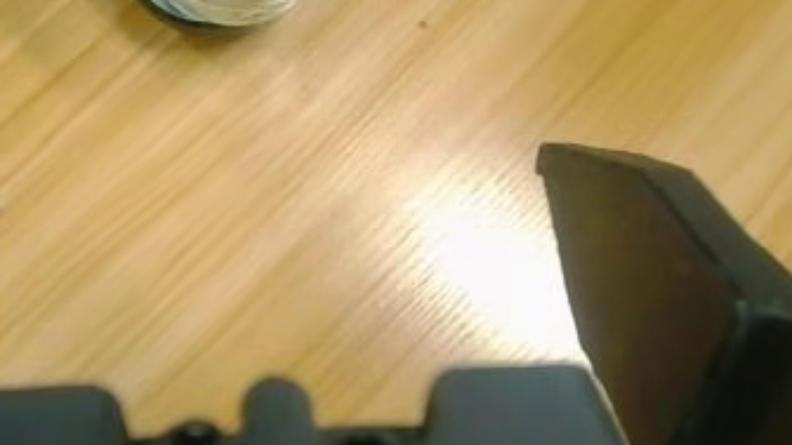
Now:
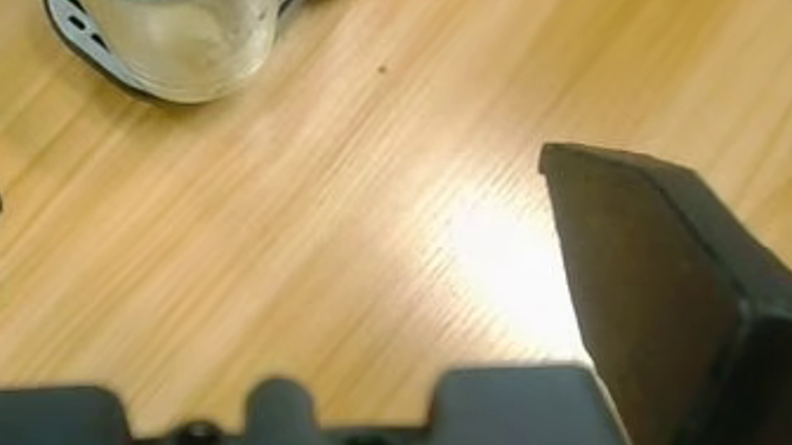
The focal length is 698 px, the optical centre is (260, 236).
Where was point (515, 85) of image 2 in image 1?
[556, 54]
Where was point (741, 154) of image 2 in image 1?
[776, 147]
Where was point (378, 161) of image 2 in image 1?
[410, 118]
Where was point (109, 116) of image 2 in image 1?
[135, 42]
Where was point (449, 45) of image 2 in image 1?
[493, 6]
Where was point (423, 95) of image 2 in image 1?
[462, 54]
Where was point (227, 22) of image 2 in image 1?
out of view
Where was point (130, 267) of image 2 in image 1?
[144, 202]
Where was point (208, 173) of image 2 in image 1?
[234, 112]
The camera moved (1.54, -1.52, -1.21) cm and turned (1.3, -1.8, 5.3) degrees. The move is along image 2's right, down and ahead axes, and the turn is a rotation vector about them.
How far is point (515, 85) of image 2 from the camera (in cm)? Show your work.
Same point in image 1: (556, 54)
Lens distortion: small
With the camera's turn undone = (556, 54) rotated by (-1.3, 1.8, -5.3) degrees = (563, 41)
Disparity in x = 563 - 515 = 48 px
Pixels from centre = 563 - 260 = 303 px
Depth = (focal length * move right - pixels from centre * move ahead) / disparity = (698 * 1.54 - 303 * (-1.21)) / 48 = (1074.92 - (-366.63)) / 48 = 1441.55 / 48 = 30.0 cm
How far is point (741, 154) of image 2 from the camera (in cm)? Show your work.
Same point in image 1: (776, 147)
Lens distortion: small
With the camera's turn undone = (776, 147) rotated by (-1.3, 1.8, -5.3) degrees = (799, 112)
Disparity in x = 799 - 741 = 58 px
Pixels from centre = 799 - 260 = 539 px
Depth = (focal length * move right - pixels from centre * move ahead) / disparity = (698 * 1.54 - 539 * (-1.21)) / 58 = (1074.92 - (-652.19)) / 58 = 1727.11 / 58 = 29.8 cm
